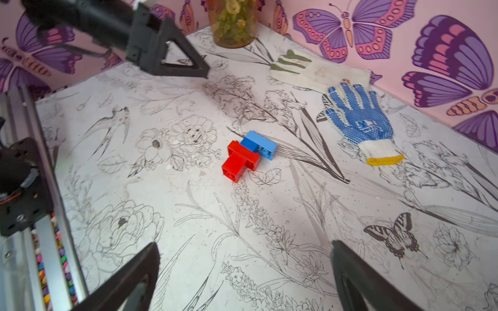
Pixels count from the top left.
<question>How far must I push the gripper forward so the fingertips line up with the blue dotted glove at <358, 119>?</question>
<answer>33.6 cm</answer>
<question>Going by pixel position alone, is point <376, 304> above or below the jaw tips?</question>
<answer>below</answer>
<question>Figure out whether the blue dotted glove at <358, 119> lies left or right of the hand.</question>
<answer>right</answer>
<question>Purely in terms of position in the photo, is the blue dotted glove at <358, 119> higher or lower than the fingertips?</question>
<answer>higher</answer>
